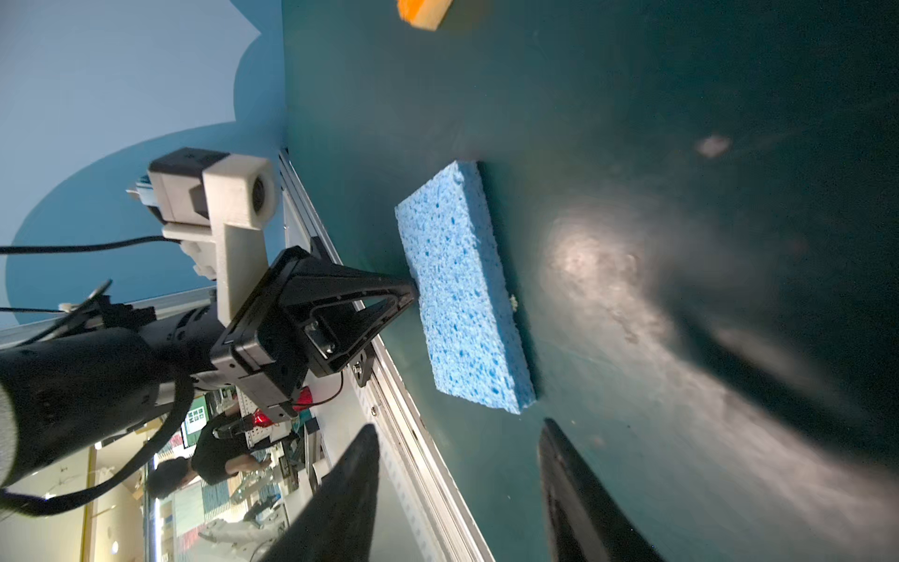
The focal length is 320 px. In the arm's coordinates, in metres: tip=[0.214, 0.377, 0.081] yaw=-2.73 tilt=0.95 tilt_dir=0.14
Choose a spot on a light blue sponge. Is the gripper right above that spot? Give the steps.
Light blue sponge: pixel (462, 292)
Spot straight below the gripper: (578, 358)
Offset right in the picture ~ -0.056 m
Offset up in the picture ~ 0.016 m
Picture right, in the arm's axes = (cos(yaw), sin(yaw)) = (cos(-2.73), sin(-2.73)) = (-0.916, -0.400)
Picture up, in the arm's axes = (-sin(yaw), cos(yaw)) = (0.400, -0.916)
Move = offset right * picture right + offset up * picture up = -0.056 * (-0.916, -0.400) + 0.016 * (0.400, -0.916) = (0.058, 0.008) m
Goal = tip + move = (0.214, 0.377) + (0.058, 0.008) = (0.272, 0.385) m
Distance to move = sqrt(0.058**2 + 0.008**2) = 0.059 m
Lined up (within 0.02 m)? 0.059 >= 0.02, so no
